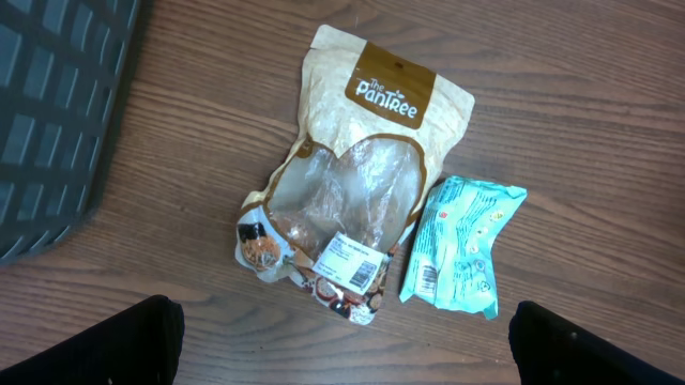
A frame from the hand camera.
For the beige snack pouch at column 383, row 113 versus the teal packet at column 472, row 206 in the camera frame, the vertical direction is up.
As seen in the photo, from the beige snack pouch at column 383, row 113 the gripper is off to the left.
